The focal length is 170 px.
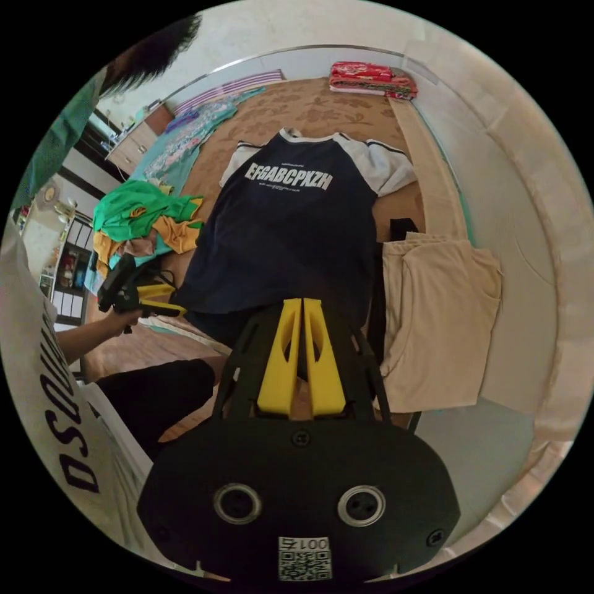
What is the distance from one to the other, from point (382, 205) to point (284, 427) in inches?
23.55

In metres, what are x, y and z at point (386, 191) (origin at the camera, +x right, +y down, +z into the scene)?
(0.279, -0.358, 0.452)

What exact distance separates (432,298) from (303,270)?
0.338m

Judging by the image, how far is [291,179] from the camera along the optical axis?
521mm

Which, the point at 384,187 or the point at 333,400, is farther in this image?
the point at 384,187

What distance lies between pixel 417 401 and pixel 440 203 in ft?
2.032

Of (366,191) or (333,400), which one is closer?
(333,400)

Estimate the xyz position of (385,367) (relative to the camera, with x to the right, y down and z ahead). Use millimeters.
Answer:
(184, 135, 332)

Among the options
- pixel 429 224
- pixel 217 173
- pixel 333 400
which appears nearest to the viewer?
pixel 333 400

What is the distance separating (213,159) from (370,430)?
1094 millimetres

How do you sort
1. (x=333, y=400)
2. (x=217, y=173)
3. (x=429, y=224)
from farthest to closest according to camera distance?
(x=217, y=173) → (x=429, y=224) → (x=333, y=400)

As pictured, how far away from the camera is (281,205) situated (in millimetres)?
510

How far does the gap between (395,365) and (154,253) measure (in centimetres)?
86.8

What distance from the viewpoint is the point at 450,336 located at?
0.330 metres

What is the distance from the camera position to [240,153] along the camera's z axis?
0.580 meters

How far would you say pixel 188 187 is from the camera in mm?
653

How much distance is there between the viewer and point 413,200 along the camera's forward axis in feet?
1.453

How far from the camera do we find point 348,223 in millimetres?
465

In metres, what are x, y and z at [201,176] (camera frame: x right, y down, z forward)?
(-0.486, -0.630, 0.649)

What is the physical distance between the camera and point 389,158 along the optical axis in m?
0.465

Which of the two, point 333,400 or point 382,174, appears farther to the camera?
point 382,174

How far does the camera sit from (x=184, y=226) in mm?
557

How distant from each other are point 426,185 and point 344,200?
0.332 metres
